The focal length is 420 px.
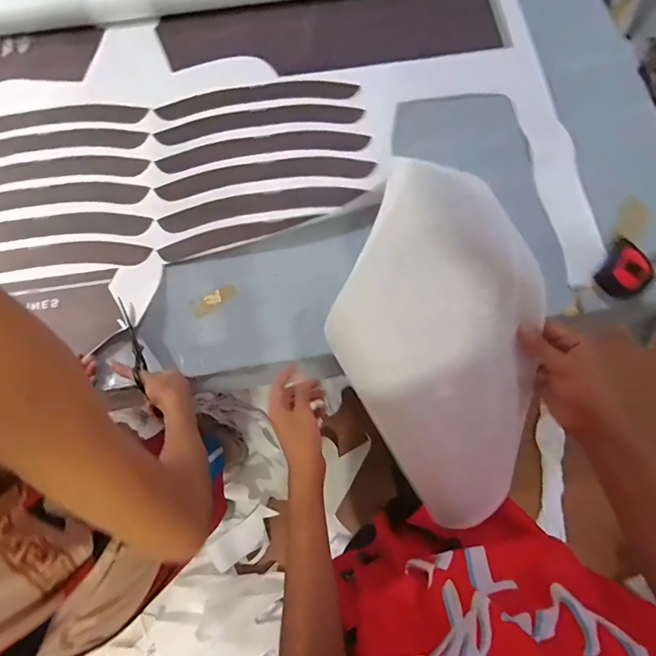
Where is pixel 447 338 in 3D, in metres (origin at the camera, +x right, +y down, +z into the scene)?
(0.123, 0.011, 0.430)

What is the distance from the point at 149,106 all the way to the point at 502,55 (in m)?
0.770

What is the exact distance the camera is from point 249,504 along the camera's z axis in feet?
4.265

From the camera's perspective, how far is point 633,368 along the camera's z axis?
4.610ft

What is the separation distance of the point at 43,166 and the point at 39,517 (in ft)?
2.803

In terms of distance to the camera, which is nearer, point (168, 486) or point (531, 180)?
point (168, 486)

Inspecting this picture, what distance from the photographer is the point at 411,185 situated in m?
0.396

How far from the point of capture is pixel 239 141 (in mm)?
926

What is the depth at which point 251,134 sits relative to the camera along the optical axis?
3.044 ft

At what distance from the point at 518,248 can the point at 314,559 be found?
15.04 inches

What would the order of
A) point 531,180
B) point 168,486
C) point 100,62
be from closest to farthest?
point 168,486 → point 531,180 → point 100,62

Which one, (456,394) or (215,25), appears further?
(215,25)

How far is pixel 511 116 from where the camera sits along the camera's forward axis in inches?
32.88

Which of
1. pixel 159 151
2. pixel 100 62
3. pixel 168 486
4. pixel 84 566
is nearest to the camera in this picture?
pixel 168 486

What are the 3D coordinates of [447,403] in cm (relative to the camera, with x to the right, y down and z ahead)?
(12.9, 8.3, 45.1)

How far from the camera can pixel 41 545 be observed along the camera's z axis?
33.9cm

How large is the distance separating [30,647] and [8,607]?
0.409 feet

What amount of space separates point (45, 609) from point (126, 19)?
3.906ft

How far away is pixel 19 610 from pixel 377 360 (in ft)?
1.242

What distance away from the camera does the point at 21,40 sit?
3.346ft

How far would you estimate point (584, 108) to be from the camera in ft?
3.852

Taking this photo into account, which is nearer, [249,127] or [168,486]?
[168,486]

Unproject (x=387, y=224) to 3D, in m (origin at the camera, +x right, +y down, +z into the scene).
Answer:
(0.058, -0.100, 0.408)
